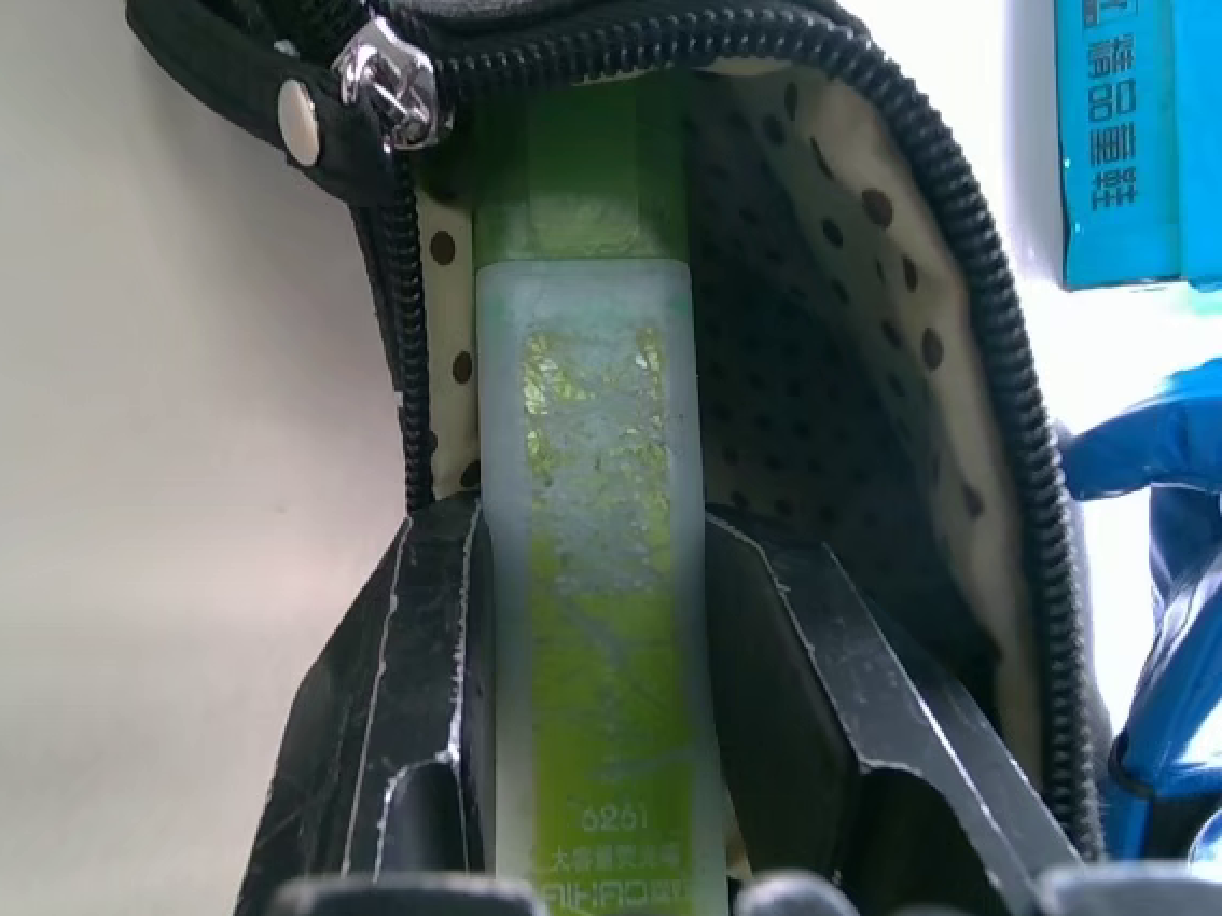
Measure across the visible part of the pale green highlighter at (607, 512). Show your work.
Actual size ≈ 2.2 cm
Endpoints: (485, 516), (703, 509)
Size in pixels = √((703 − 485)² + (516 − 509)²) = 218 px
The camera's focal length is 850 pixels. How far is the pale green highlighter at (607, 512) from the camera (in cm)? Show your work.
Distance = focal length × actual size / size in pixels = 850 × 2.2 / 218 = 8.6 cm
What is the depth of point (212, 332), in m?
0.13
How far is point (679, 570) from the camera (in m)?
0.09
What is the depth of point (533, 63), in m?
0.07
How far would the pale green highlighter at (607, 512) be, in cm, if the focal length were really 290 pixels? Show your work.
Distance = focal length × actual size / size in pixels = 290 × 2.2 / 218 = 2.9 cm
